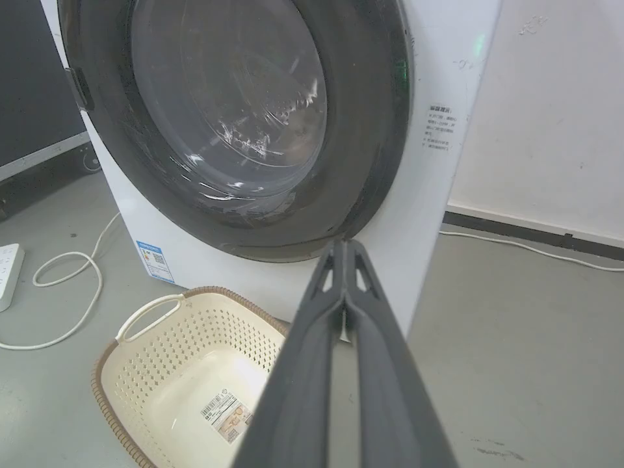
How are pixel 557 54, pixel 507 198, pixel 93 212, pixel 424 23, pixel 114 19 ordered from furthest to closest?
pixel 93 212, pixel 507 198, pixel 557 54, pixel 114 19, pixel 424 23

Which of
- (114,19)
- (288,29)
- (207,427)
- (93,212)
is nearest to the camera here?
(288,29)

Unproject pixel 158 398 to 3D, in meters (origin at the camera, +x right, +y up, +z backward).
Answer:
(-0.272, -0.292, -0.577)

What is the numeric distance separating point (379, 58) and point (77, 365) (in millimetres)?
761

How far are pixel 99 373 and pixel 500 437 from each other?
25.31 inches

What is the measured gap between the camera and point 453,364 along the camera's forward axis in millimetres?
618

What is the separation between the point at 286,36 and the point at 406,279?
36.5cm

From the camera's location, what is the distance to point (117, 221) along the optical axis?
103.7 cm

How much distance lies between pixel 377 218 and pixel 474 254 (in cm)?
58.0

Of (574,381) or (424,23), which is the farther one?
(574,381)

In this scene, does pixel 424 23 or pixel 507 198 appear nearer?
pixel 424 23

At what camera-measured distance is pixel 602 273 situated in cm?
78.8

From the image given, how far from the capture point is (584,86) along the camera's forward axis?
65.1 cm

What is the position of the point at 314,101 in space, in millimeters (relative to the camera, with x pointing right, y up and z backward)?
(4, 175, -418)

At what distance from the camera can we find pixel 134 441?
0.402 metres

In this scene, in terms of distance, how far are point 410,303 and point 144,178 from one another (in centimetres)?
47.8

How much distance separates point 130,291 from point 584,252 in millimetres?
1226

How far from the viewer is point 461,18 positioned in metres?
0.273

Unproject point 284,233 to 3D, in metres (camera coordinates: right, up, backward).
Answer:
(-0.040, 0.000, -0.466)

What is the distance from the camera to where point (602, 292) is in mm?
737

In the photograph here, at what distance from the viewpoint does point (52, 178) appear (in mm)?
1287

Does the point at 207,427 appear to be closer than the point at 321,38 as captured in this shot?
No

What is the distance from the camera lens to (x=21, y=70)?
954 mm
